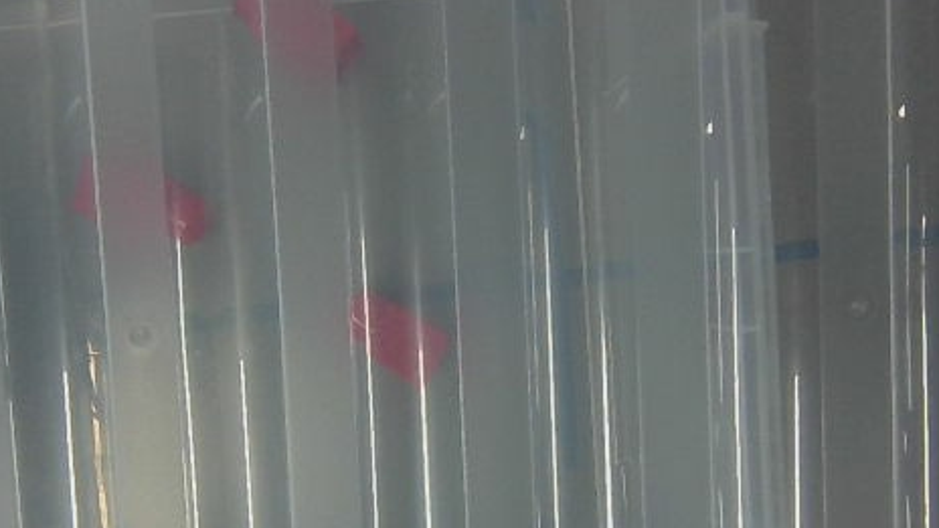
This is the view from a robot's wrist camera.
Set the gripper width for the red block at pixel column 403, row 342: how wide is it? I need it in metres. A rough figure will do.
Roughly 0.02 m

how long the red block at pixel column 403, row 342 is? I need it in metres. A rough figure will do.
Roughly 0.03 m

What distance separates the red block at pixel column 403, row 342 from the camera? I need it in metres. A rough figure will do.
Roughly 0.32 m

